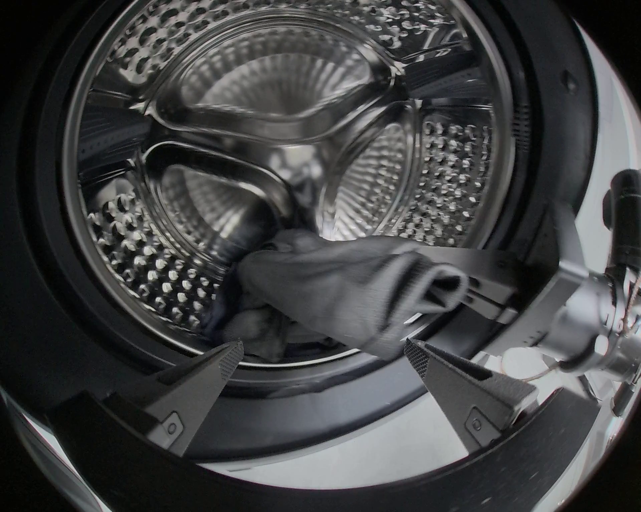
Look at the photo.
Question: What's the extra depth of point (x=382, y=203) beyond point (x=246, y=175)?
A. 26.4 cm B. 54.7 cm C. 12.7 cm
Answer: C

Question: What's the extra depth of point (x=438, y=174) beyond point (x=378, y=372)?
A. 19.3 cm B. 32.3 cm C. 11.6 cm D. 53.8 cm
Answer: C

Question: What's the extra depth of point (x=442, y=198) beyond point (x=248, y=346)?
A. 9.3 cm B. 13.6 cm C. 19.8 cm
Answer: B

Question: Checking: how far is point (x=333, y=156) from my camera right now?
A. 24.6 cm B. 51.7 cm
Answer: A

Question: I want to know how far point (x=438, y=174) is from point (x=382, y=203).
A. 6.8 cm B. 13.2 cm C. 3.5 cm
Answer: B

